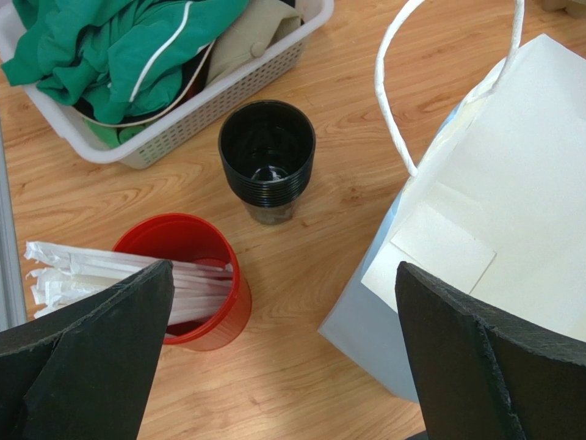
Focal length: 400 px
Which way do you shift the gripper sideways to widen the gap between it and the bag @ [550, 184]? left
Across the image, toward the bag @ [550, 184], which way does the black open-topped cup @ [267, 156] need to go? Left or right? right
